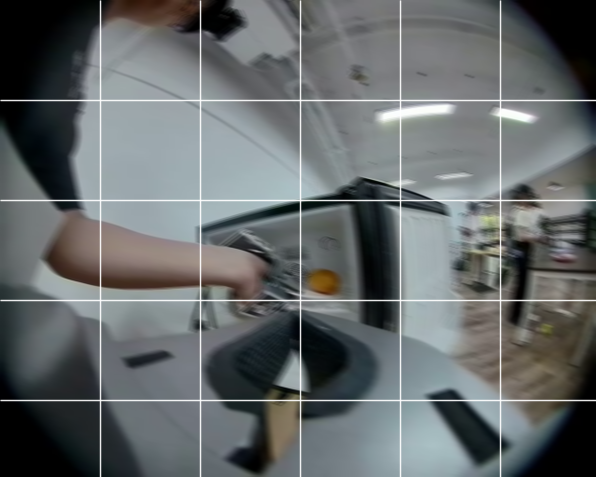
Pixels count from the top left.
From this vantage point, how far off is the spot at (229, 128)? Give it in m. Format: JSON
{"answer_m": 0.804}

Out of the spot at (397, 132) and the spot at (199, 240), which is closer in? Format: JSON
{"answer": "spot at (199, 240)"}

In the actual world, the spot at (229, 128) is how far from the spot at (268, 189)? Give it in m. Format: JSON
{"answer_m": 0.576}

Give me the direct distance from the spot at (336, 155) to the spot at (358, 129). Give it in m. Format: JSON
{"answer_m": 1.034}

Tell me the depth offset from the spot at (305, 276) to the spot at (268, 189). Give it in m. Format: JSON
{"answer_m": 0.727}

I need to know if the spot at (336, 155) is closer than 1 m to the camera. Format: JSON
{"answer": false}

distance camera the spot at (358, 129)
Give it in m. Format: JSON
{"answer_m": 2.376}

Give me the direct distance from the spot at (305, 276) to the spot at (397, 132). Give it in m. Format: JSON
{"answer_m": 3.742}

